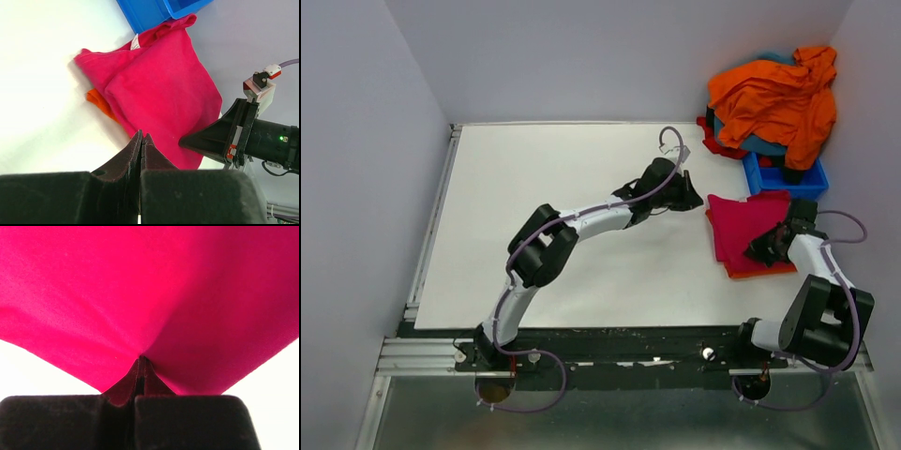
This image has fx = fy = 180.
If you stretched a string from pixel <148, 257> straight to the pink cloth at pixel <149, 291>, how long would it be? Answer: Around 2.1cm
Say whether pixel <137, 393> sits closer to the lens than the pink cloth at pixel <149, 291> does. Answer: Yes
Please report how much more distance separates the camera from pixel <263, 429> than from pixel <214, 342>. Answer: Around 5.4cm
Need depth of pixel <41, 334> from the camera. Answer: Around 17.4cm
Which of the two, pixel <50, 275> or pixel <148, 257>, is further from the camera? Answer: Pixel <50, 275>
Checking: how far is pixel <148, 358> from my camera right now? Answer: Around 14.4cm
